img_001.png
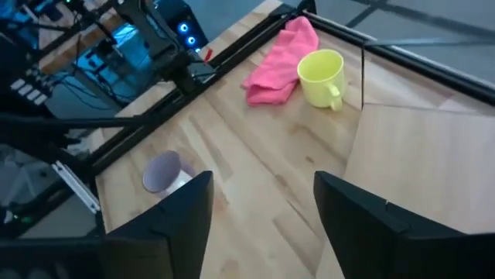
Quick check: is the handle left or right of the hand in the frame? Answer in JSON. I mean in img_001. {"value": "right"}
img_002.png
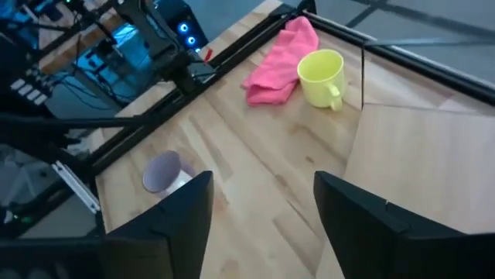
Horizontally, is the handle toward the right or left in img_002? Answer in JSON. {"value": "right"}
